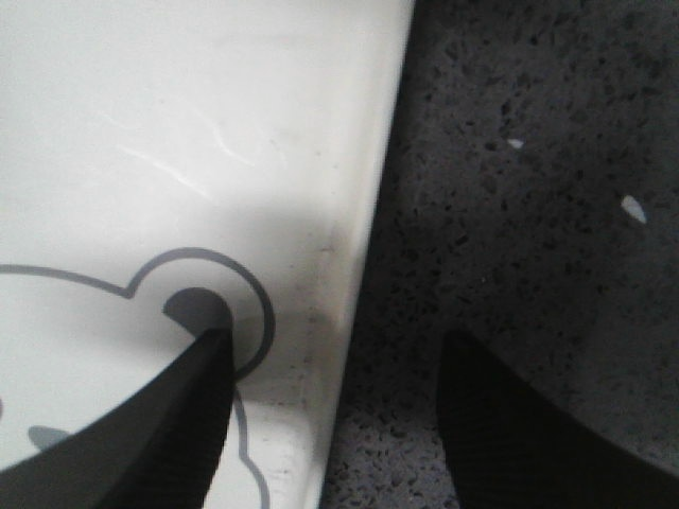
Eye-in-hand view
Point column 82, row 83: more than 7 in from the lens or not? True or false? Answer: False.
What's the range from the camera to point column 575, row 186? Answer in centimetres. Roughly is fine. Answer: 11 cm.
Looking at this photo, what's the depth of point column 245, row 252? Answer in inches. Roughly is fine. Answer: 5 in.
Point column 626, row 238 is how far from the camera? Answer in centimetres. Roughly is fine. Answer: 12 cm.
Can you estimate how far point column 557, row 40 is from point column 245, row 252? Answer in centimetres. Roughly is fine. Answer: 8 cm.
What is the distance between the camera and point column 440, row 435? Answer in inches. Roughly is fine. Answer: 5 in.
